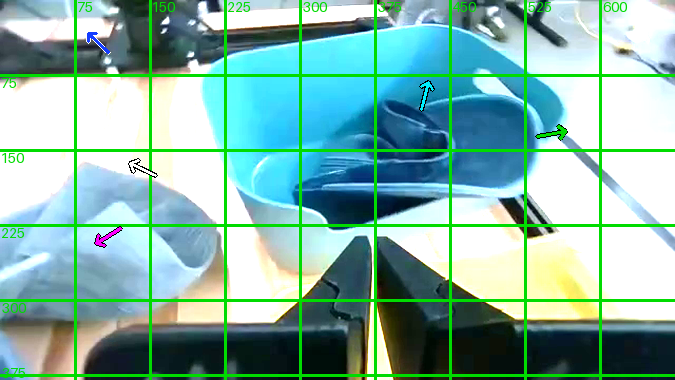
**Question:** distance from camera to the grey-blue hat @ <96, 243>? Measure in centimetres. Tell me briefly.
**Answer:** About 19.8 centimeters.

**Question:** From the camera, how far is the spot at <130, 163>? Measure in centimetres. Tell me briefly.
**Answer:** Close to 37.1 centimeters.

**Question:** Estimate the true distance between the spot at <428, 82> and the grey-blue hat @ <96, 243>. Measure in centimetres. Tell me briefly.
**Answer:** Looks like 34.0 centimeters.

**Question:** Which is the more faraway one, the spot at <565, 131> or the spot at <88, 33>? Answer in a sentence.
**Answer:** The more distant is the spot at <565, 131>.

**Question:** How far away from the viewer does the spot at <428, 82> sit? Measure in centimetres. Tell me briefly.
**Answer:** Roughly 38.4 centimeters from the viewpoint.

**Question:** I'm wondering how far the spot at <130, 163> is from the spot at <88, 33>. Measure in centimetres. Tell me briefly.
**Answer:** 34.7 centimeters or so.

